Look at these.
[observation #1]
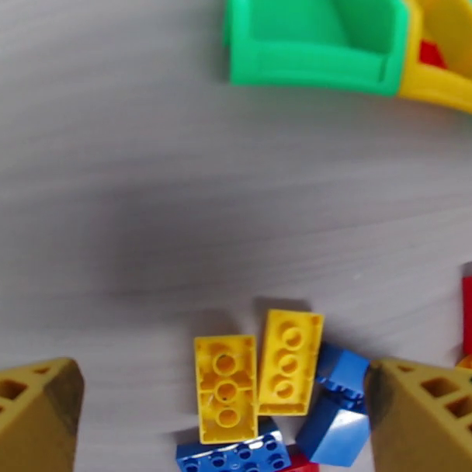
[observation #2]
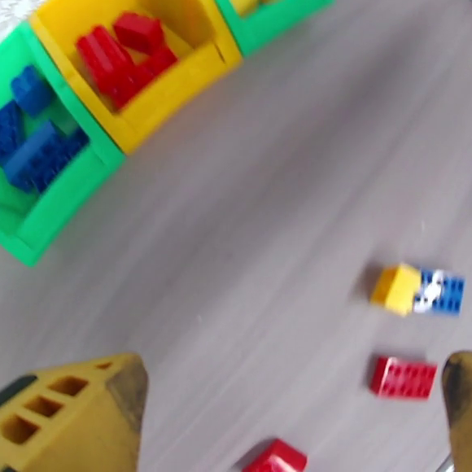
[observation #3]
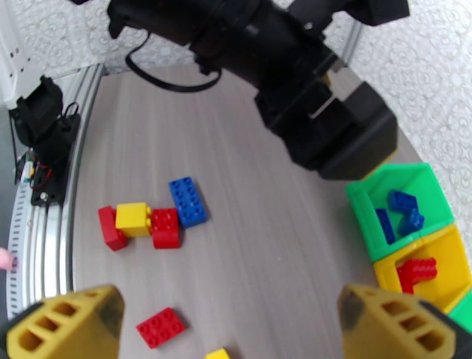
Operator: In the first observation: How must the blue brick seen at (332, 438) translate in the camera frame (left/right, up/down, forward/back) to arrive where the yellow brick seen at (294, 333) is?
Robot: Left by 1 in, up by 2 in, forward by 1 in.
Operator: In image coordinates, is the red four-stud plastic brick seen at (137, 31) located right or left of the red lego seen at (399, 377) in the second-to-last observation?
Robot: Left.
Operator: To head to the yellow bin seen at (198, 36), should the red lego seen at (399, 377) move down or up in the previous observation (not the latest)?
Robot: Up.
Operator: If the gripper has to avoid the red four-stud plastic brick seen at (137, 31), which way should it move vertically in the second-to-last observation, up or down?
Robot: Down.
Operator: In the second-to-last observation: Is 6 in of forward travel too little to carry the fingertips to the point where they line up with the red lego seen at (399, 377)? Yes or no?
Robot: No.
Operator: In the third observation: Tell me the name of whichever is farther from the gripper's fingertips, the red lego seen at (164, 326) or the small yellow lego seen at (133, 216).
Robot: The small yellow lego.
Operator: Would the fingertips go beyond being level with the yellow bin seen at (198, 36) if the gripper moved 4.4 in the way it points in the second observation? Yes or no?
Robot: No.
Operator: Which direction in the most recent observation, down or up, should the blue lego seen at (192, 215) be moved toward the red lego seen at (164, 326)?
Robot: Down.
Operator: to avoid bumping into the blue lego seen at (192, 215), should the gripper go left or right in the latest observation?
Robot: Right.
